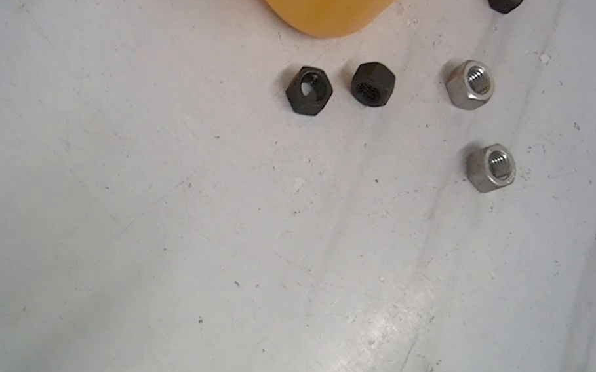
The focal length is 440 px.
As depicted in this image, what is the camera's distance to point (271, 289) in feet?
0.709

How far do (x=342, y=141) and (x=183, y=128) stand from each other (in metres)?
0.088

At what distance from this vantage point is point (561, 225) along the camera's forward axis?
1.016 feet

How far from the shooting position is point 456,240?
27.1 centimetres

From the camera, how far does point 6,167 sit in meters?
0.174

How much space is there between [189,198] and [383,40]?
0.483ft

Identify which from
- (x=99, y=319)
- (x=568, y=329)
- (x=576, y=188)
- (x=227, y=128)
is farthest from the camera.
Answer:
(x=576, y=188)

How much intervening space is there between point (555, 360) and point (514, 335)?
33 millimetres

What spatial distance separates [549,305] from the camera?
0.293 metres

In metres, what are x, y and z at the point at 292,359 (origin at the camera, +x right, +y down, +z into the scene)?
(-0.003, 0.080, 0.214)

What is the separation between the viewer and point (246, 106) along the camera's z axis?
23.0 centimetres

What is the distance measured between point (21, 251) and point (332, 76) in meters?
0.179

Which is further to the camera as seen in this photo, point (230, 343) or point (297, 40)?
point (297, 40)

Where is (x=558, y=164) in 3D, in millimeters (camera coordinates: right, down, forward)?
(163, -11, 319)

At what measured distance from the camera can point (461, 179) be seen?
0.923 feet

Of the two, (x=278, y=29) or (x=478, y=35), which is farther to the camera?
(x=478, y=35)

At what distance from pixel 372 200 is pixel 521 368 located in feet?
0.425

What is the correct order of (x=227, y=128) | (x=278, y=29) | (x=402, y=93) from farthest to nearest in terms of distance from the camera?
(x=402, y=93)
(x=278, y=29)
(x=227, y=128)

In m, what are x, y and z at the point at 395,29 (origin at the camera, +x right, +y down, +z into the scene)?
(0.054, -0.085, 0.281)

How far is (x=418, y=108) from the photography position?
0.278 m

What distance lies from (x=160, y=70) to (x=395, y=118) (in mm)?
134

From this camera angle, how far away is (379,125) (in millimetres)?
263
